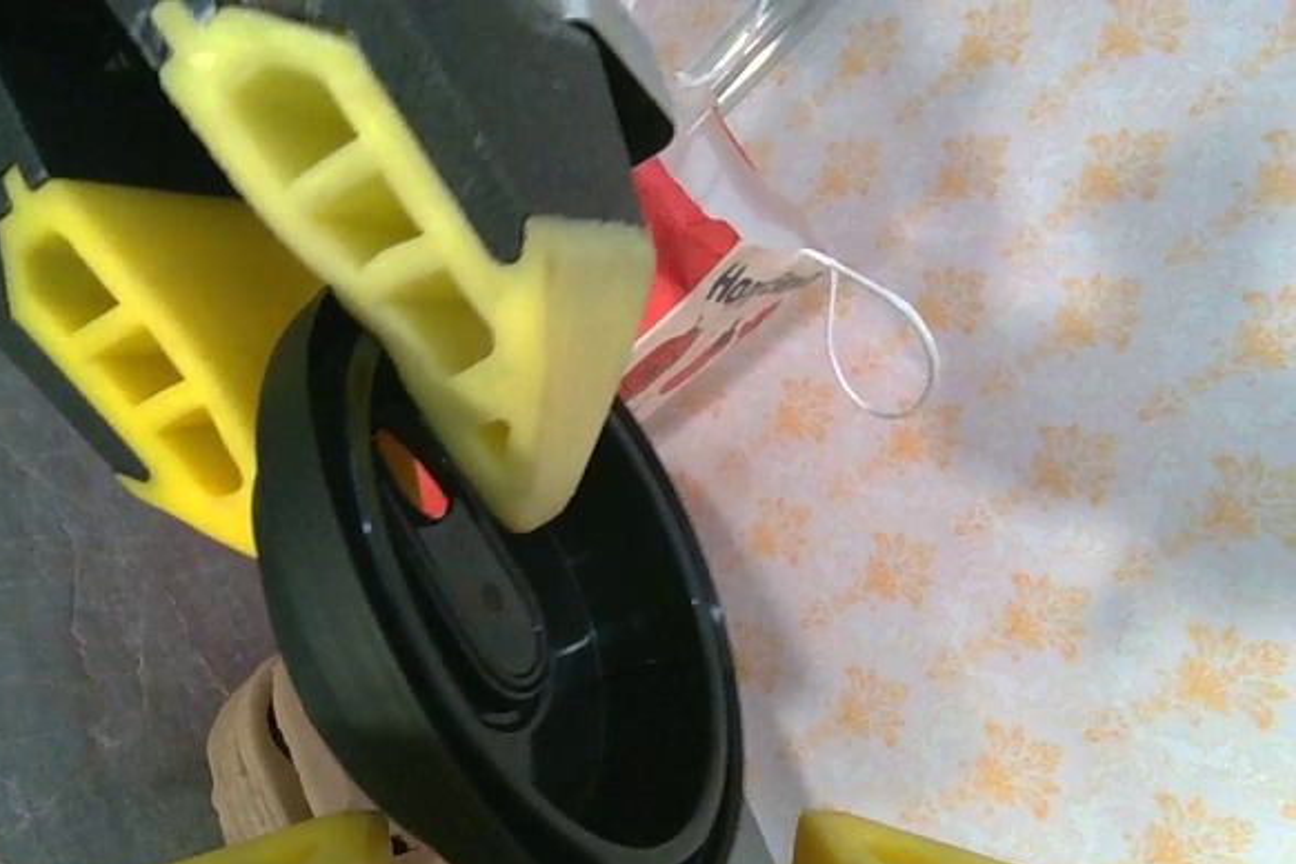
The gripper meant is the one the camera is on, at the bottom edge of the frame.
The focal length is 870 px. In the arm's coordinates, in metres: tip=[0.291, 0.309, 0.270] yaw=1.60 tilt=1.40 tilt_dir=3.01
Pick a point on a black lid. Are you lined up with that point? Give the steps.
Black lid: pixel (519, 689)
Where the gripper would land if lowered straight down: (597, 852)
Error right in the image ≈ -0.002 m
Error up in the image ≈ 0.029 m
Image right, in the arm's axes = (cos(yaw), sin(yaw)) = (cos(1.60), sin(1.60)) = (-0.029, 1.000)
Image up, in the arm's axes = (-sin(yaw), cos(yaw)) = (-1.000, -0.029)
Move = error right * image right + error up * image up = -0.002 * (-0.029, 1.000) + 0.029 * (-1.000, -0.029) = (-0.029, -0.003) m
New position = tip + move = (0.291, 0.309) + (-0.029, -0.003) = (0.262, 0.306) m
Distance to move = sqrt((-0.029)^2 + (-0.003)^2) = 0.029 m
Lined up (within 0.02 m)? 0.029 >= 0.02, so no
